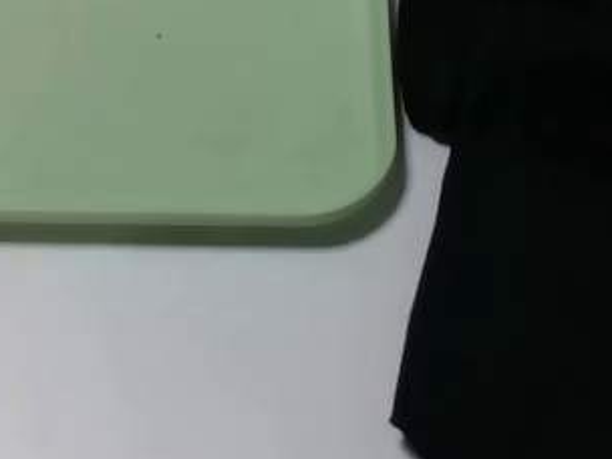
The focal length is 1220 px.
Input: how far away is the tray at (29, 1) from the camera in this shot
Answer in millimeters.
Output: 441 mm
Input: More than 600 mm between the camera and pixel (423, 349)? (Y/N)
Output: N
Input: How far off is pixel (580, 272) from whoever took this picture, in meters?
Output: 0.391 m
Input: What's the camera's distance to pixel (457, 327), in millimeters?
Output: 380 mm
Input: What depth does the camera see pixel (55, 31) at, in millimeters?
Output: 434 mm
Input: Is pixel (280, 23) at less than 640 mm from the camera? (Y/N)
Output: Y
